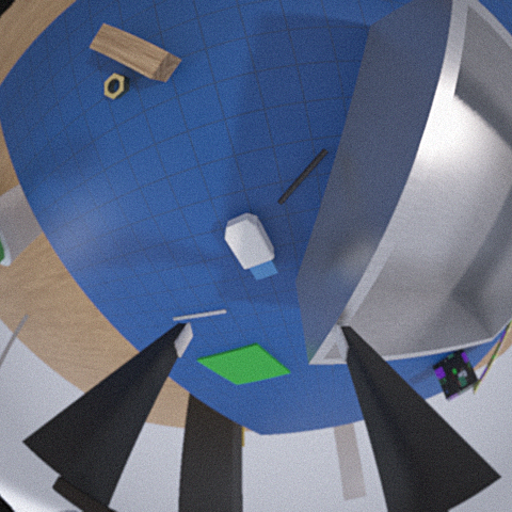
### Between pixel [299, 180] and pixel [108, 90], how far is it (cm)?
14.8 centimetres

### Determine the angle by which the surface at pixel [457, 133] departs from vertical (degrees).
90°

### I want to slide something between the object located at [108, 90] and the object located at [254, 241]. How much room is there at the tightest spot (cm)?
12.2 centimetres

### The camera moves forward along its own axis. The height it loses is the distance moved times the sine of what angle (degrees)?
54°

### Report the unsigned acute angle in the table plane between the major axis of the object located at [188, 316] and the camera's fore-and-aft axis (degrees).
71°

